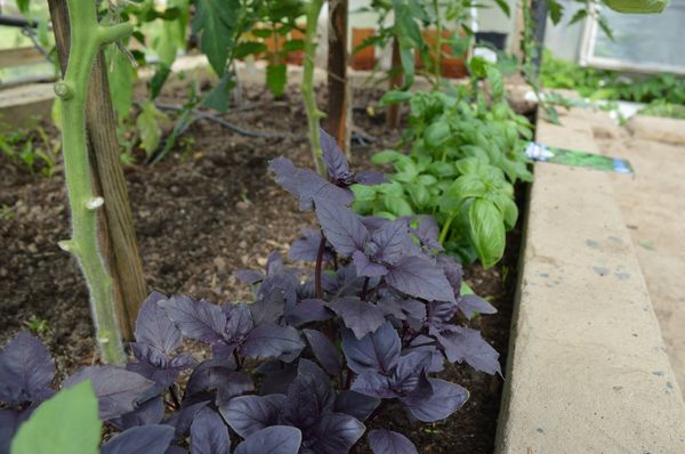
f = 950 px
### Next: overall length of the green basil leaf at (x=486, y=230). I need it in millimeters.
84 millimeters

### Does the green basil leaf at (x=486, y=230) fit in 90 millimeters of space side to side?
yes

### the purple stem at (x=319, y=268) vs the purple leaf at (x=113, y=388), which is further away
the purple stem

